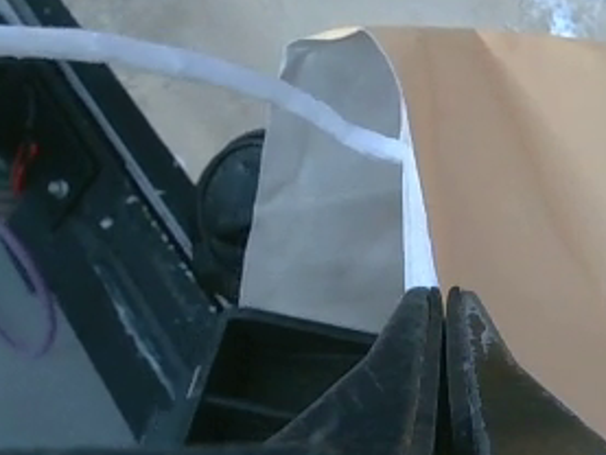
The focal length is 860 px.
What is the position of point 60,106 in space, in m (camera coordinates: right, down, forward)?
(-0.180, -0.092, 0.687)

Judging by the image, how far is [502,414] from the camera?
87 millimetres

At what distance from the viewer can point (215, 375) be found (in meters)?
0.21

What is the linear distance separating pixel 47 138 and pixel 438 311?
61.1 cm

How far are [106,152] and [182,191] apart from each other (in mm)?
82

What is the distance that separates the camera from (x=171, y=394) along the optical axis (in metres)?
0.60

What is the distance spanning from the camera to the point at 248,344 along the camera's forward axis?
0.22 m

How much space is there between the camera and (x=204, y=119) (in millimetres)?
607

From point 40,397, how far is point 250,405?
0.52m

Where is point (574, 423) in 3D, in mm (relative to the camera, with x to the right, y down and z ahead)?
(27, 20, 85)

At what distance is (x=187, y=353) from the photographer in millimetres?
599

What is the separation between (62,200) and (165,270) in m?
0.12

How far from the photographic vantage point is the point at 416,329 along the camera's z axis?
118 mm

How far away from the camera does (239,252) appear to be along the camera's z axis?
426 mm

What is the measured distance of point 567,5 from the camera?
444 millimetres

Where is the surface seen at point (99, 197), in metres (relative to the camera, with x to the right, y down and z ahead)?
(-0.145, -0.022, 0.662)

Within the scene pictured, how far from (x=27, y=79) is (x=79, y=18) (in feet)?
0.20
